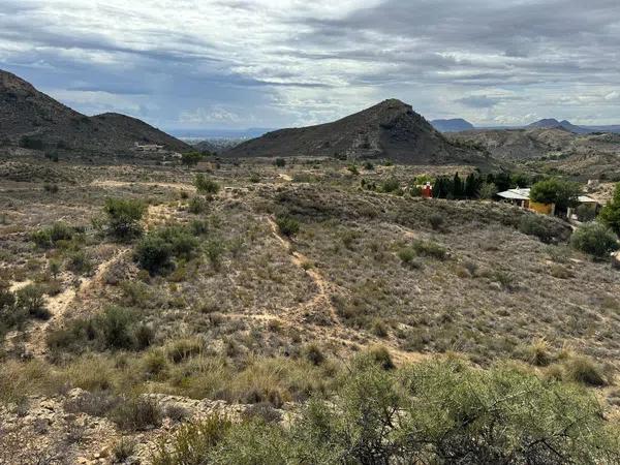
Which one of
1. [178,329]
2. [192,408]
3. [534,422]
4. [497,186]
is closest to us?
[534,422]

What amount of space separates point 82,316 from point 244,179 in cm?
3849

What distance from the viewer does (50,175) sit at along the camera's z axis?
4491 cm

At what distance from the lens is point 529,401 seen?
5.47m

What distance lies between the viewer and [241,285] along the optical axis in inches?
714

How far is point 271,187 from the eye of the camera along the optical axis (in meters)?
35.6

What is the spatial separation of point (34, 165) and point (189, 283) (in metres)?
40.2

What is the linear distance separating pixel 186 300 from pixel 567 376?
11.5 metres

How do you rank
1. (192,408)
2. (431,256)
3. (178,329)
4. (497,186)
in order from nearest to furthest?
(192,408) → (178,329) → (431,256) → (497,186)

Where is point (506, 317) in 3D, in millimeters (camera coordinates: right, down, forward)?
(7374, 3194, 18375)

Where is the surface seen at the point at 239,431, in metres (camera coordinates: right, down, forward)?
(-0.81, 2.27, 5.61)

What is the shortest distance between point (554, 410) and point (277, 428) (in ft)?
10.7

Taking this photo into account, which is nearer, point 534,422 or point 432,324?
point 534,422

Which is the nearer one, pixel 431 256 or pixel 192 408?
pixel 192 408

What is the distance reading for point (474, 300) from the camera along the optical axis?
20156mm

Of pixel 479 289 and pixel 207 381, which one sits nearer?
pixel 207 381

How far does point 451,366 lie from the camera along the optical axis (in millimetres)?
6844

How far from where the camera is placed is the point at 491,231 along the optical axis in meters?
34.9

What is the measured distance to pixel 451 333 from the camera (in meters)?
15.8

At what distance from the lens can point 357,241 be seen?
89.2 ft

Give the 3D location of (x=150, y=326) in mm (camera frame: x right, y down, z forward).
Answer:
(-4478, 2623, 13758)

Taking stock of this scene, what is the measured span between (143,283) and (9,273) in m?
4.55

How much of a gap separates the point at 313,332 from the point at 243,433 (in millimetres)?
9730
